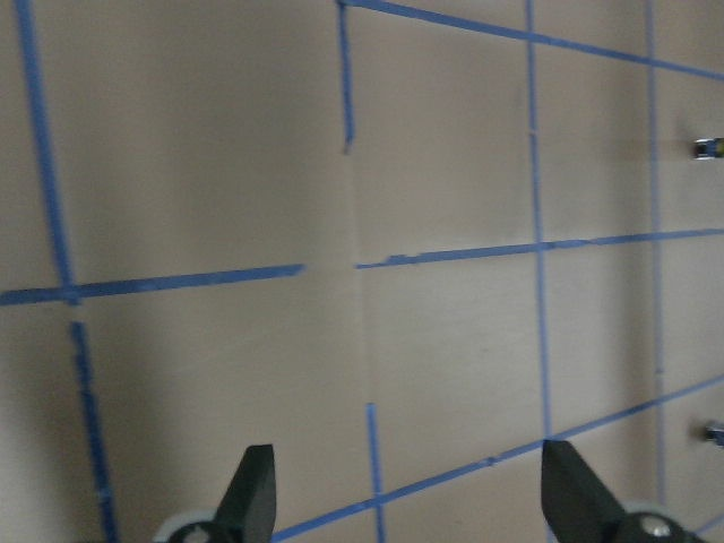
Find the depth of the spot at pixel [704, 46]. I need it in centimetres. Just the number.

67.7

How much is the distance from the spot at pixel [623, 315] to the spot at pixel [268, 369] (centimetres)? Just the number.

45.5

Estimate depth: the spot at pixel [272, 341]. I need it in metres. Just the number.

0.453

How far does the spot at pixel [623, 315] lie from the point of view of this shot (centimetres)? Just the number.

65.6

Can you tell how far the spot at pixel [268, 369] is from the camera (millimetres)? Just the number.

454

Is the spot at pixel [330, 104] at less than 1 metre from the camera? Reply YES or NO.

YES

